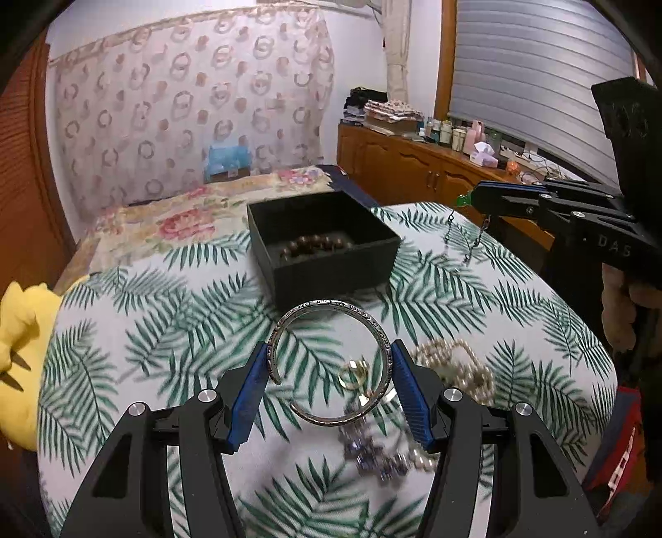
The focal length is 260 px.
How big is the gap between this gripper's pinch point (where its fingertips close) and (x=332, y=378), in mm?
71

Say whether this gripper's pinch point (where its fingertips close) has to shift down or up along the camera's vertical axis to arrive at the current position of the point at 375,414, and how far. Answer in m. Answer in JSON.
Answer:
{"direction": "down", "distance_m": 0.062}

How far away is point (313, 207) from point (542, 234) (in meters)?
1.09

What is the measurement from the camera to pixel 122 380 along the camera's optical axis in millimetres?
157

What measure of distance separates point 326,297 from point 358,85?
2309 mm

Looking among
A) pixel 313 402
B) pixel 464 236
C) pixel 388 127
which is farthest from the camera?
pixel 388 127

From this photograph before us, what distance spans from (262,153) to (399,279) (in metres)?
1.96

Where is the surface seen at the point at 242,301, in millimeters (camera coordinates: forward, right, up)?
(242, -88, -19)

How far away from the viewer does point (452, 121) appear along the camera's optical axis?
4.893ft

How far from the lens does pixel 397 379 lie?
4.04 inches

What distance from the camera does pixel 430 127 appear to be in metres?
1.50

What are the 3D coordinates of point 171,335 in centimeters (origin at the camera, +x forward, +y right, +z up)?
(20.2, -15.0, -5.0)

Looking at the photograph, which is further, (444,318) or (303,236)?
(303,236)

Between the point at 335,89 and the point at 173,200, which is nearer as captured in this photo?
the point at 173,200

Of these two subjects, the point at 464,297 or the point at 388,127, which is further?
the point at 388,127

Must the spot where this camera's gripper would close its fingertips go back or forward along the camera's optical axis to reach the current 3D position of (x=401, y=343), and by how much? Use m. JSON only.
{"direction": "back", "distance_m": 0.019}

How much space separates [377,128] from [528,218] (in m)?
1.84

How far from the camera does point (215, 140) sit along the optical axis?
5.246 ft

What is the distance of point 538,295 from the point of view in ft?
0.91

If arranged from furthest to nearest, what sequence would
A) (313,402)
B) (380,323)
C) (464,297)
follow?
(464,297)
(380,323)
(313,402)

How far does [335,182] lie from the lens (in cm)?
130.1

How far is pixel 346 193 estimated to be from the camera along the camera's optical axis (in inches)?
12.30

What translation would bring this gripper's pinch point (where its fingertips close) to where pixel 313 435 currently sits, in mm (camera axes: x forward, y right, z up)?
(23, -12, -71)

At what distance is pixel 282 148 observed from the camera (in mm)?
1861

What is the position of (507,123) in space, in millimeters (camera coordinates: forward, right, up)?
(1101, 1135, 1021)

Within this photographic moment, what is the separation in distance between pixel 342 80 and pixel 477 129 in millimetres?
1258

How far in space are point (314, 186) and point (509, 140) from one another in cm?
133.6
